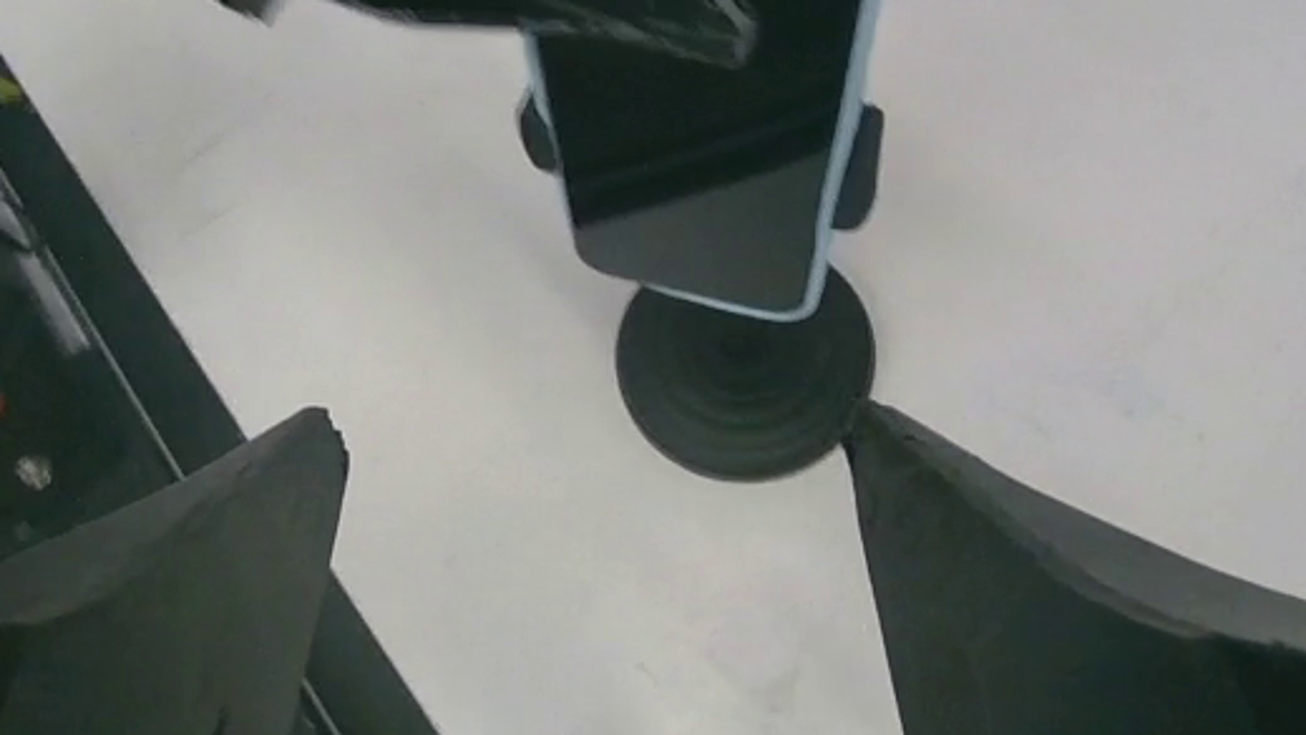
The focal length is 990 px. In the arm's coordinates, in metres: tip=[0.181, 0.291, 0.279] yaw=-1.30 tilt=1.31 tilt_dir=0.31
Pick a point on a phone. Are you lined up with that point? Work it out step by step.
Phone: at (700, 172)
Going straight down, the gripper lands at: (693, 635)
Offset right in the image ≈ 0.016 m
Offset up in the image ≈ 0.087 m
Image right, in the arm's axes = (cos(yaw), sin(yaw)) = (cos(-1.30), sin(-1.30)) = (0.267, -0.964)
Image up, in the arm's axes = (-sin(yaw), cos(yaw)) = (0.964, 0.267)
Move = offset right × image right + offset up × image up = 0.016 × (0.267, -0.964) + 0.087 × (0.964, 0.267) = (0.088, 0.008) m
New position = tip + move = (0.181, 0.291) + (0.088, 0.008) = (0.269, 0.299) m
Length of the move = √(0.088² + 0.008²) = 0.088 m
Lined up (within 0.02 m)? 0.088 ≥ 0.02, so no
